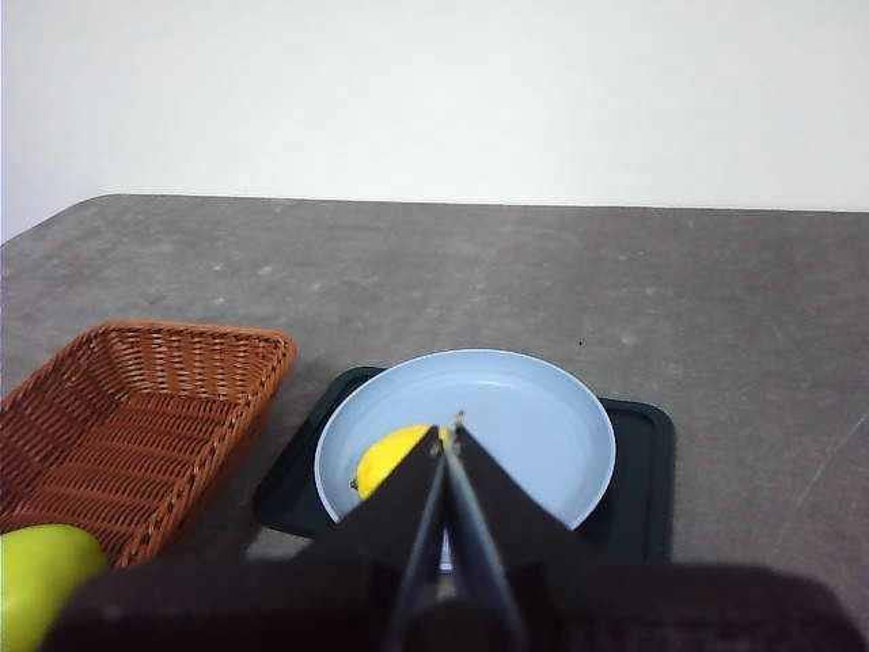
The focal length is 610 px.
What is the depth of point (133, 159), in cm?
93.8
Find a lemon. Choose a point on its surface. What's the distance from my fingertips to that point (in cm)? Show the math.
Where the fingertips would meet: at (450, 471), depth: about 12.3 cm
Lemon: at (386, 454), depth: about 37.0 cm
Ahead = object depth - fingertip depth = 37.0 - 12.3 = 24.7 cm
Right of the fingertips: about -3.7 cm
Down from the fingertips: about 4.9 cm
Total distance = sqrt(ahead^2 + right^2 + down^2) = sqrt(24.7^2 + (-3.7)^2 + 4.9^2) = 25.5 cm
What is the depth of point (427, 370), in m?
0.486
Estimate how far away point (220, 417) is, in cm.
49.3
